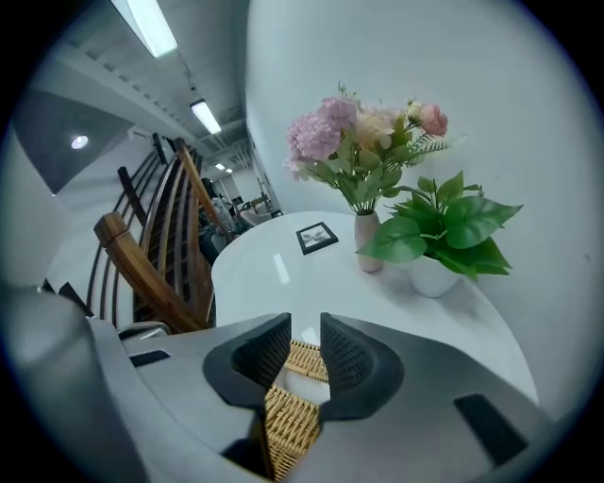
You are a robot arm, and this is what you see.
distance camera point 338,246 From where the picture was taken, point 338,246 is about 16.0 inches away.
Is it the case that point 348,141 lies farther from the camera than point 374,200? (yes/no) No
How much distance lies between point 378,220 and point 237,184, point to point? Straight-line distance, point 378,220 to point 237,184: 182.2 inches.
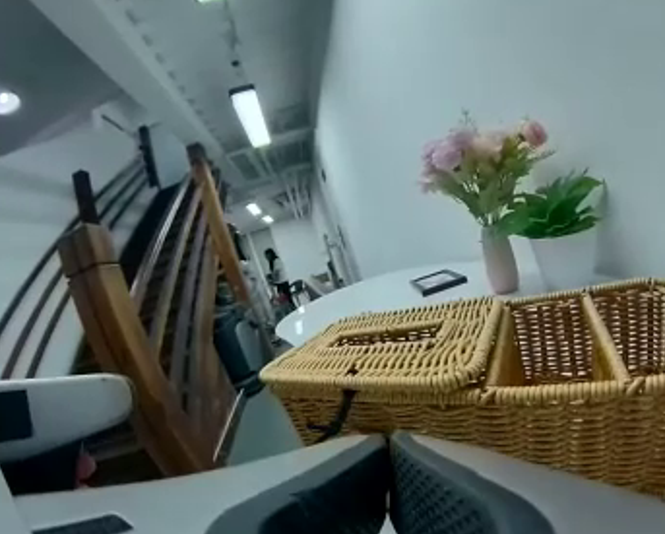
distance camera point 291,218 From where the picture was taken, point 291,218 is about 178.0 inches away.
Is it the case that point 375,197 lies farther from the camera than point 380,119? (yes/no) Yes
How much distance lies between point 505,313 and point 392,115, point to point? Straight-line distance, point 505,313 to point 392,115: 47.0 inches.
